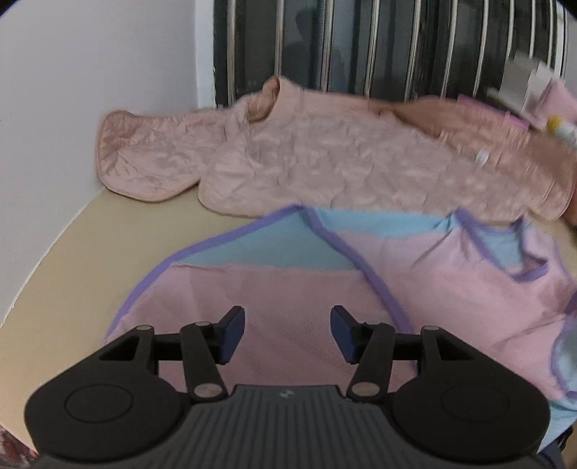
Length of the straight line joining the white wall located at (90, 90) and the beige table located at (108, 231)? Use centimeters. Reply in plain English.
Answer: The white wall located at (90, 90) and the beige table located at (108, 231) are 22.8 centimeters apart.
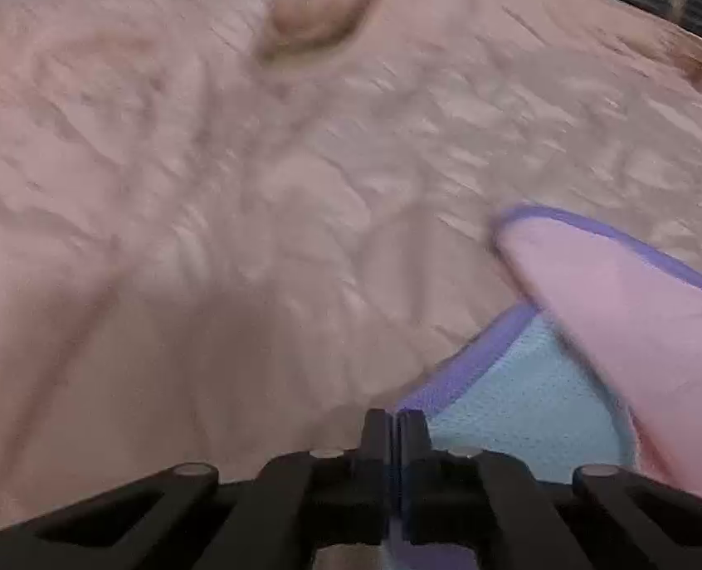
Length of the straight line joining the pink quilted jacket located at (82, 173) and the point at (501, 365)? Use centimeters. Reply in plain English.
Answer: The pink quilted jacket located at (82, 173) and the point at (501, 365) are 18.8 centimeters apart.
